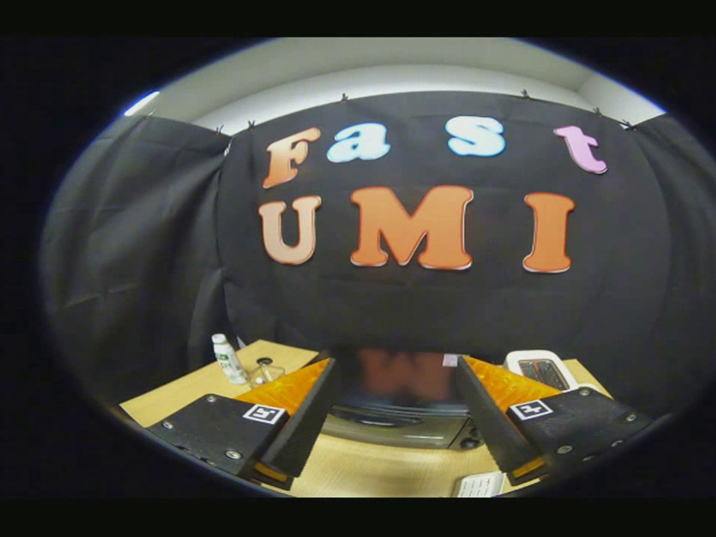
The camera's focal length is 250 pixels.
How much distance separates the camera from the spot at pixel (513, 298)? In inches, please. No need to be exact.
27 inches
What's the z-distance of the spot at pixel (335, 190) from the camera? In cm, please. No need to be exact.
87 centimeters
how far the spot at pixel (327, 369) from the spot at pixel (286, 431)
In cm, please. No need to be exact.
6 centimeters
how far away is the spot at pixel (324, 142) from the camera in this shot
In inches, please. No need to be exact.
34 inches
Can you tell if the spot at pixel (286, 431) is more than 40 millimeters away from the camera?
yes
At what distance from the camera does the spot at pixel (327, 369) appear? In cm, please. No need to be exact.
13 centimeters
